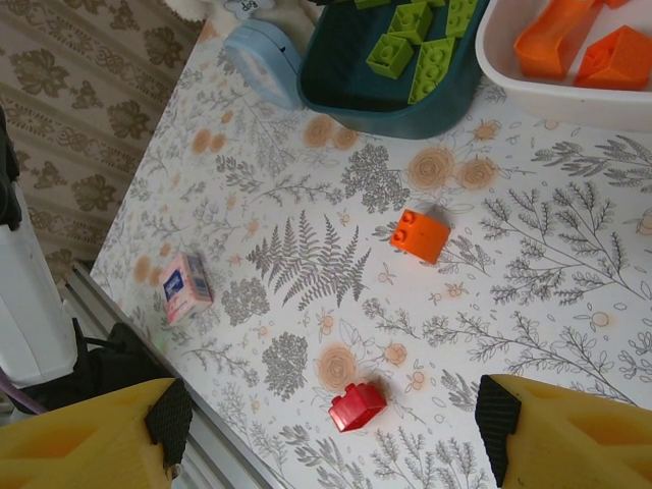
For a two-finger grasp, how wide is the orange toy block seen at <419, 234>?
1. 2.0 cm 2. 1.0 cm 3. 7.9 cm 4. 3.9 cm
4
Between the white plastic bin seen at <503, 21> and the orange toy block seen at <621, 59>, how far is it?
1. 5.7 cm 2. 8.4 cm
2
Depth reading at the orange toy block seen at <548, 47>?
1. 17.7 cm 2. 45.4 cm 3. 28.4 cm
3
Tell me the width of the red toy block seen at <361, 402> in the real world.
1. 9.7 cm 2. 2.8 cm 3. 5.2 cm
2
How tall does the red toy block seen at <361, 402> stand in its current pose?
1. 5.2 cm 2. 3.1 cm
2
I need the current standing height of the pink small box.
2.8 cm.
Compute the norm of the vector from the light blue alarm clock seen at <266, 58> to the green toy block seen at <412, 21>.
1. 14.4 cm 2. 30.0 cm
1
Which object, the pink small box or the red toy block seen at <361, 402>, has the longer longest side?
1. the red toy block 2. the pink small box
2
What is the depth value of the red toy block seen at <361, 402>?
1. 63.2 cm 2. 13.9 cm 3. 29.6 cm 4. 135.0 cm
3
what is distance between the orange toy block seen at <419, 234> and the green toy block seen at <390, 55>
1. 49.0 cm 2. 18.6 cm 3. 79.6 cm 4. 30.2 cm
2
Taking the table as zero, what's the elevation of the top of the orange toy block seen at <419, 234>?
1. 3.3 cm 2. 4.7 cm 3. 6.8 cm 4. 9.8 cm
1
